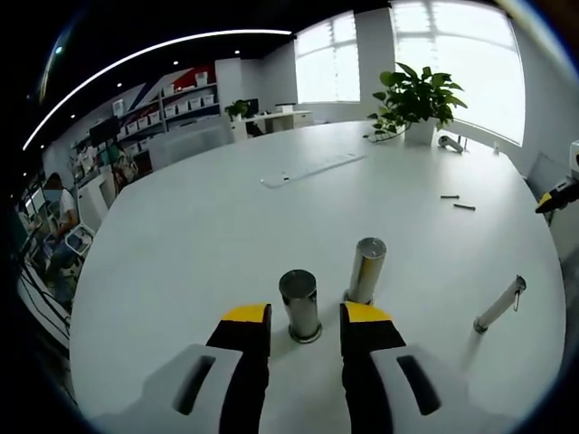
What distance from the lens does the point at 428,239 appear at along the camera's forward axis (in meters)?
0.200

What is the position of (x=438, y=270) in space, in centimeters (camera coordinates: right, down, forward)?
(14.3, 5.3, 15.9)

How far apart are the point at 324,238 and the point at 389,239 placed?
7.8cm

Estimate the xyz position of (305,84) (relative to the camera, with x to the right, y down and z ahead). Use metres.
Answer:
(0.063, -2.875, 3.302)

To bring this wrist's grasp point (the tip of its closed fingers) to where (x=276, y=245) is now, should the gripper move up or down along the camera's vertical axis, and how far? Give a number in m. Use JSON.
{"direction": "up", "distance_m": 0.030}

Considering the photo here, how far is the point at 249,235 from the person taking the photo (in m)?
0.233

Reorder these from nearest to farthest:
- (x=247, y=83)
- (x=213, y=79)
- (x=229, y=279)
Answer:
1. (x=229, y=279)
2. (x=213, y=79)
3. (x=247, y=83)

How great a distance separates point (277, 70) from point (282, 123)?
2.152 metres

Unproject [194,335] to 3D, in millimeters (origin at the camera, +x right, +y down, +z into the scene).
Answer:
(-92, 98, 123)

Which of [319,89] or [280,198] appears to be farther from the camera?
[319,89]

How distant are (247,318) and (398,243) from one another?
182 mm

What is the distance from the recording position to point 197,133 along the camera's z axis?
738 millimetres

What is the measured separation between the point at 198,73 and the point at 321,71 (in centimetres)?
307.2

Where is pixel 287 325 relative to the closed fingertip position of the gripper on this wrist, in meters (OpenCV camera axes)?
(-0.015, 0.025, 0.019)

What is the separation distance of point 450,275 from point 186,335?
0.260 metres

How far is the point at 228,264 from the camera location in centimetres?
19.4

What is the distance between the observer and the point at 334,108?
2.942 m

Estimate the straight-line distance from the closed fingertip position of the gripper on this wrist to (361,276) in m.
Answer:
0.042

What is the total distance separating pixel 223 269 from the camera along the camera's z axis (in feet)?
0.614

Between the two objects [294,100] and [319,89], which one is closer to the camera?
[319,89]

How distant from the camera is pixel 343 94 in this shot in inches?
108.17

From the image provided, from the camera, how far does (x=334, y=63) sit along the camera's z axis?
2527 mm

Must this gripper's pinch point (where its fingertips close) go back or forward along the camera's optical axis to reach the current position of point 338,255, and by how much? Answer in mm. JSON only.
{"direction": "forward", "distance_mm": 80}

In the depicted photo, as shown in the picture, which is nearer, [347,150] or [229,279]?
[229,279]

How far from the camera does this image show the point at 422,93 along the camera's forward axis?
516 millimetres

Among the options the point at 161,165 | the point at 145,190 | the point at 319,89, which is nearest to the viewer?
the point at 145,190

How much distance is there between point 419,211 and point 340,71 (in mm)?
3462
